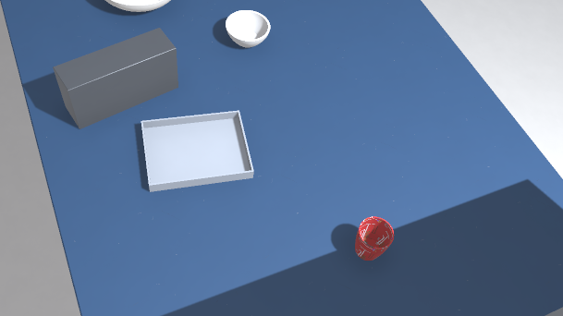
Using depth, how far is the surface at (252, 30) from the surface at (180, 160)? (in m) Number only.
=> 0.340
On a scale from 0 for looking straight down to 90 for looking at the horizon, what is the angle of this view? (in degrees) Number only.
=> 35
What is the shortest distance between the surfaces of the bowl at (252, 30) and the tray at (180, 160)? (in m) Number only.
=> 0.155
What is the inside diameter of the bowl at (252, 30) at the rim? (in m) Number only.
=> 0.078
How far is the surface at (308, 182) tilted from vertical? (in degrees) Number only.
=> 90
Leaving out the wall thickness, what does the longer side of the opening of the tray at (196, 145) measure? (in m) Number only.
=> 0.165
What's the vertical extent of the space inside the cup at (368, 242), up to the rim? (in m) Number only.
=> 0.056
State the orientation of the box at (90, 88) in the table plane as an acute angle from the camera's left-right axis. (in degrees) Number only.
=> 35
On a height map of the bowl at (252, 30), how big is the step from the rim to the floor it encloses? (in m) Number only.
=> 0.033
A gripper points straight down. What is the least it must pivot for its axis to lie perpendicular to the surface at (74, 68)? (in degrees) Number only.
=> 0
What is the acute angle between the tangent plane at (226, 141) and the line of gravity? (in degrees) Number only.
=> 90
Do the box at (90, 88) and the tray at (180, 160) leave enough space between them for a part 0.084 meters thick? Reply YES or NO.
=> NO
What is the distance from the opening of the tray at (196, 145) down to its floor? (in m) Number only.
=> 0.017
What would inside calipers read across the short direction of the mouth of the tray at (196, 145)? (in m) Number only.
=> 0.125
